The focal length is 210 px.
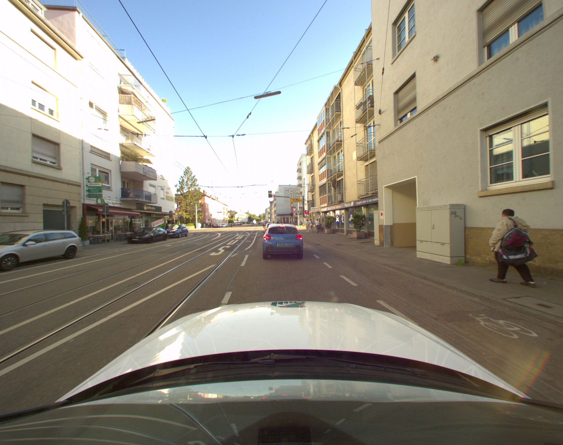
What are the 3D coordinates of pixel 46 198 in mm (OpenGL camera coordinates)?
(-15430, 1425, -13623)

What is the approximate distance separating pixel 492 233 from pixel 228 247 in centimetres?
1186

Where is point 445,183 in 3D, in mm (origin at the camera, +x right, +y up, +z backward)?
(5429, 1275, -7151)

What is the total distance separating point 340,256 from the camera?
29.9ft

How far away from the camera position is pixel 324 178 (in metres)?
23.5

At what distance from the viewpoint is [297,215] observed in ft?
228

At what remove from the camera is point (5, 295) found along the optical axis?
4.99m

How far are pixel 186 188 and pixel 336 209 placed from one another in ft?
191

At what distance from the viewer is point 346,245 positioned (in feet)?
40.0

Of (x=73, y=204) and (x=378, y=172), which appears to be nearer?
(x=378, y=172)

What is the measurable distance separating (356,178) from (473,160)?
10858 millimetres

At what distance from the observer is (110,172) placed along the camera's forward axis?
64.2ft

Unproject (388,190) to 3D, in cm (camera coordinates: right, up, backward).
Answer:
(527, 158, -1082)

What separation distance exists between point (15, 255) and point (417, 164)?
16.7 meters

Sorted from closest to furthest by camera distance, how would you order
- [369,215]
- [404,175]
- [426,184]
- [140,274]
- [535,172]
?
[535,172], [140,274], [426,184], [404,175], [369,215]

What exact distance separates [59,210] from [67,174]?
2610 millimetres

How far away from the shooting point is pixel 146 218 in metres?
29.0

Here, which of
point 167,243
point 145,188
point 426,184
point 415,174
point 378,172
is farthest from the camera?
point 145,188

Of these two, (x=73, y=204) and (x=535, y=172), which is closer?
(x=535, y=172)

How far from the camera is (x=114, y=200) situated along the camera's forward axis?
65.7 ft

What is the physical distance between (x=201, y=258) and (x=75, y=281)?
416 cm

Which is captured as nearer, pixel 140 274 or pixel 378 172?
pixel 140 274

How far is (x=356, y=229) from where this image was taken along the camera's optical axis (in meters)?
15.5
